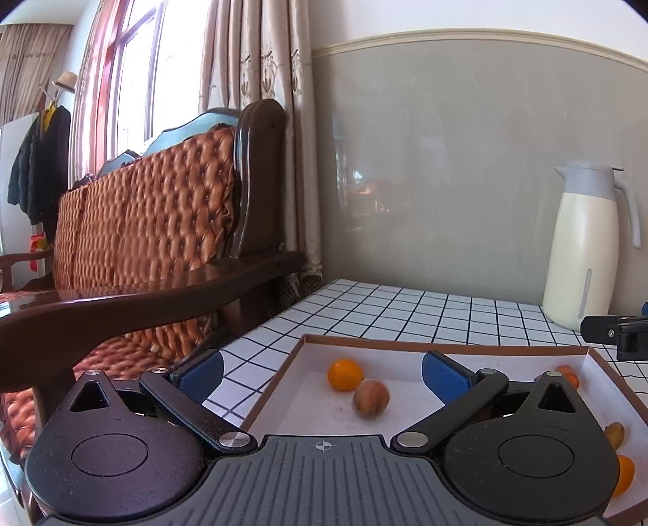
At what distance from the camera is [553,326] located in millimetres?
388

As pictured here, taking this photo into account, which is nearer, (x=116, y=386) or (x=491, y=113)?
(x=116, y=386)

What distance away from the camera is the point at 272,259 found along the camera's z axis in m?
0.556

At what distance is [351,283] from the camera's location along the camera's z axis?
632mm

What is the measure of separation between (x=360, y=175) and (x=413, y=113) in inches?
7.16

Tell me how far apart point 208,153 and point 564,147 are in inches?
28.94

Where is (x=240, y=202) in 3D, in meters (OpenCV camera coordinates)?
(-0.162, -0.150, 0.562)

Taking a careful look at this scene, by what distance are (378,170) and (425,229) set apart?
15.8 cm

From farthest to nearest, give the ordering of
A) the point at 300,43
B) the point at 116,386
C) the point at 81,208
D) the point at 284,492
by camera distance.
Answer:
the point at 81,208 > the point at 300,43 > the point at 116,386 > the point at 284,492

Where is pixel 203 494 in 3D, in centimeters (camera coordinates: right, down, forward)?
(-2.2, 3.9, 4.2)

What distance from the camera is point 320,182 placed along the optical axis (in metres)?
0.676

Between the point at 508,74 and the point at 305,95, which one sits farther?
the point at 305,95

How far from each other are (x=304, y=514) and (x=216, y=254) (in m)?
0.564

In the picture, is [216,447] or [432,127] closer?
[216,447]

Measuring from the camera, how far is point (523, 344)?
35.1cm

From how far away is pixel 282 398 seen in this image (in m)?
0.245

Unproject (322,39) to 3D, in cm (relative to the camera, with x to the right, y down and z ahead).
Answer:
(-0.2, -60.1, 58.4)

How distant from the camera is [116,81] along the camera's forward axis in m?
1.239

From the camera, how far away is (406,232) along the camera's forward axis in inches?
24.08

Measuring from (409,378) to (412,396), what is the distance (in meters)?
0.024

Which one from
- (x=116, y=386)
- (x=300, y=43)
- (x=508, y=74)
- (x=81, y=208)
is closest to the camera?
(x=116, y=386)

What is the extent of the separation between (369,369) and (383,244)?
39.4 cm

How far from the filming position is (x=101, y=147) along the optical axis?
1.331m
